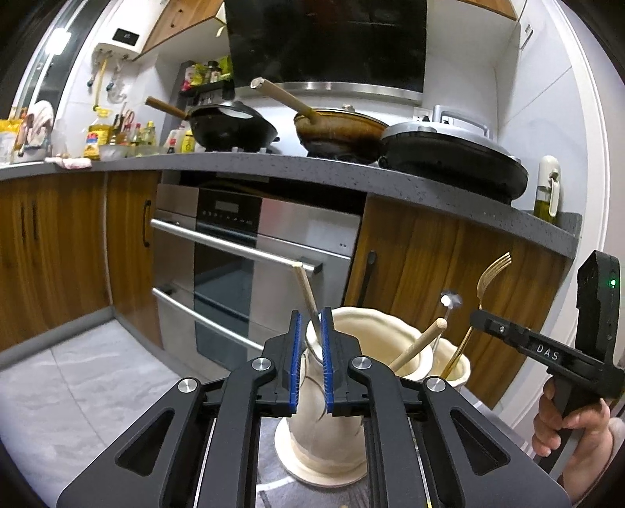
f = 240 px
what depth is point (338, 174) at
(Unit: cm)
37.9cm
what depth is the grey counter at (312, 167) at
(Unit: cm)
39.0cm
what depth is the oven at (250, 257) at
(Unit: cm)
44.8cm
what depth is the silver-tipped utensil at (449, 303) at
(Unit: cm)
22.4cm
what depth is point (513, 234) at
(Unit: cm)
29.5cm
